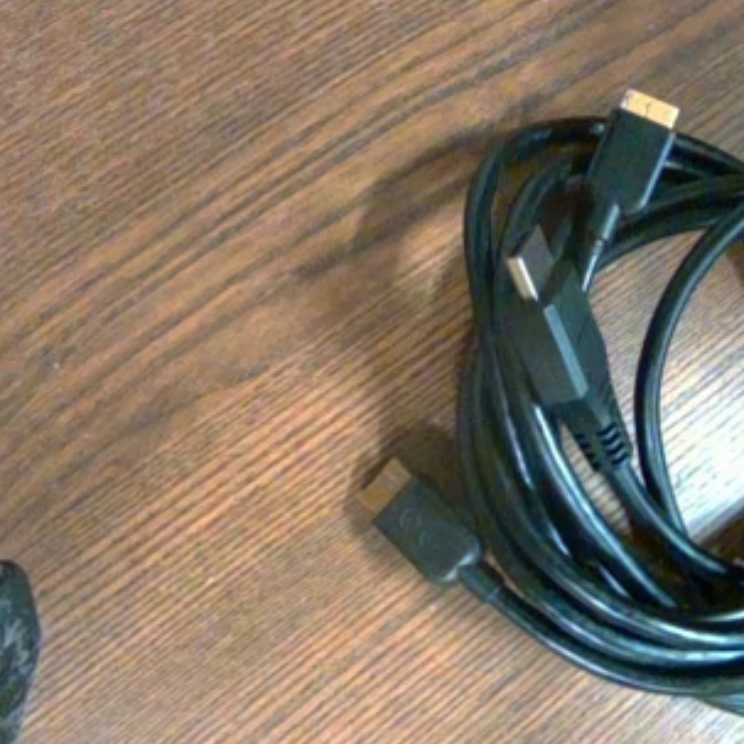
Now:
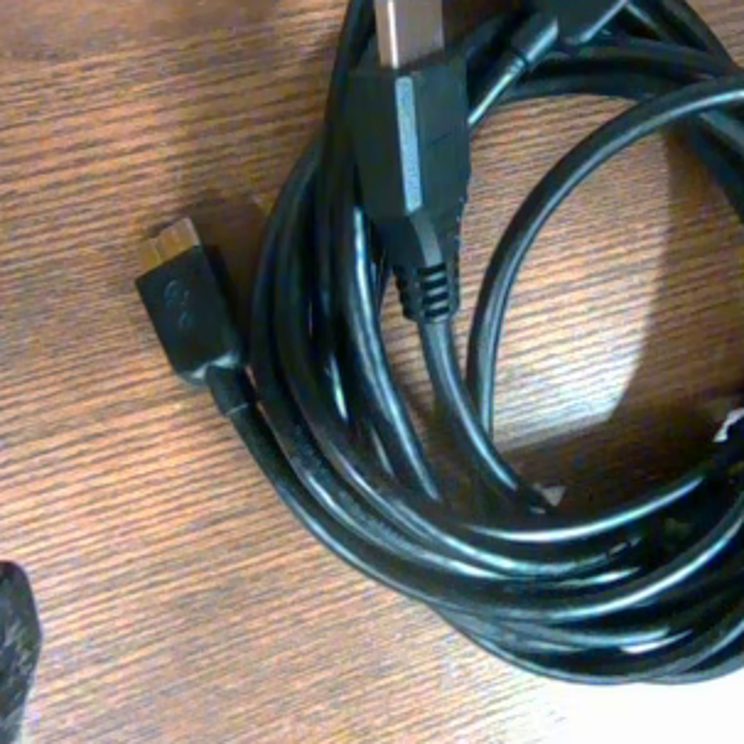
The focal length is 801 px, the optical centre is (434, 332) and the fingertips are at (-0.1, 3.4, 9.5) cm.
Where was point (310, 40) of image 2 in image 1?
[430, 284]
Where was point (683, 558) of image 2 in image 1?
out of view
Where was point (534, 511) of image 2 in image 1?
out of view
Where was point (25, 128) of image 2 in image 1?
[249, 436]
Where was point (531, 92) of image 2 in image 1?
[613, 255]
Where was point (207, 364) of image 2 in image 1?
[456, 565]
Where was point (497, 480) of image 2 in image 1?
[705, 568]
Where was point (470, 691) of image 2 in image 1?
out of view
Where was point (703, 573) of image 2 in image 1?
out of view
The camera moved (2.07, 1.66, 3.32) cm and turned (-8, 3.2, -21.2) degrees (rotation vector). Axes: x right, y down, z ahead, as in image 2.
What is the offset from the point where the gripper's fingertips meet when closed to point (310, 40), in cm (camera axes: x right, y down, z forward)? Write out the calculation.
Match in image 1: (430, 284)
Lens distortion: small
Corrected for the turn = (430, 284) rotated by (8, -3.2, 21.2) degrees = (424, 166)
Parallax in y = 166 - 40 = 126 px
Pixels from centre = 166 - 332 = -166 px
Depth = (focal length · move down - pixels from centre · move ahead) / parallax = (801 · 1.66 - (-166) · 3.32) / 126 = (1329.66 - (-551.12)) / 126 = 1880.78 / 126 = 14.9 cm
Right of the camera = (x - centre x) · depth / focal length = (310 - 434) · 14.9 / 801 = -2.3 cm
Down from the camera = (y - centre y) · depth / focal length = (40 - 332) · 14.9 / 801 = -5.4 cm
From the fingertips = (right, down, depth) - fingertips = (-2.3, -5.4, 14.9) - (-0.1, 3.4, 9.5) = (-2.2, -8.8, 5.4) cm
If I closed now, would that point be between the fingertips? no
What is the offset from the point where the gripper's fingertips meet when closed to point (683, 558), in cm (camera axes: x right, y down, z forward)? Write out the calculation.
Match in image 1: out of view, so can't triangulate
Depth by eye ≈ 15.2 cm
Right of the camera = (x - centre x) · depth / focal length = (683 - 434) · 15.2 / 801 = 4.7 cm
Down from the camera = (y - centre y) · depth / focal length = (558 - 332) · 15.2 / 801 = 4.3 cm
From the fingertips = (right, down, depth) - fingertips = (4.7, 4.3, 15.2) - (-0.1, 3.4, 9.5) = (4.8, 0.9, 5.7) cm
If I closed now, would that point be between the fingertips? no
